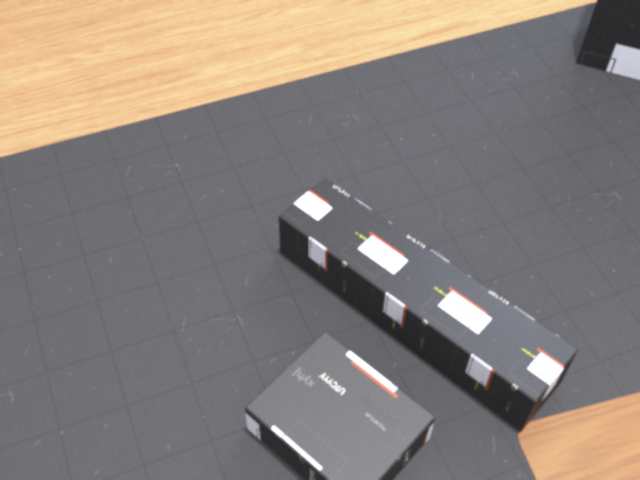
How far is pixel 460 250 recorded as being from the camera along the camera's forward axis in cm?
57.7

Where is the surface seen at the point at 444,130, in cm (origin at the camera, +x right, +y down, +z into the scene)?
(10.0, -8.8, 65.2)

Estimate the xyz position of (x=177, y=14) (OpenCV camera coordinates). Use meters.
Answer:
(-0.329, -0.521, 1.868)

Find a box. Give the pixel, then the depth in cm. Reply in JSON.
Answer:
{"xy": [338, 417], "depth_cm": 46.4}

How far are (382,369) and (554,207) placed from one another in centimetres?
19.2

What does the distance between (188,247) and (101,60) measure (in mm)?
1312

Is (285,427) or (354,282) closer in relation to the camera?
(285,427)

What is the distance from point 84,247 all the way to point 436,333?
258 mm

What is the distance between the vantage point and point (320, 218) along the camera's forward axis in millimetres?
539

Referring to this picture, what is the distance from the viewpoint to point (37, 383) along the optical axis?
50.9 centimetres

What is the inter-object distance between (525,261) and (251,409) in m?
0.228

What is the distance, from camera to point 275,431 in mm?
459

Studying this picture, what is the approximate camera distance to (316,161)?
2.064 ft

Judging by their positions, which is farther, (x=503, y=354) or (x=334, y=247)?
(x=334, y=247)

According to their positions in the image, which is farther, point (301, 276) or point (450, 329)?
point (301, 276)

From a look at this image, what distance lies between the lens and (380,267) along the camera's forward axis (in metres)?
0.515

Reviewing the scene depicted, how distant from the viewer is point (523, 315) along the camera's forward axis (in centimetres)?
49.4

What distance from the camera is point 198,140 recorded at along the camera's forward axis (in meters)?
0.642
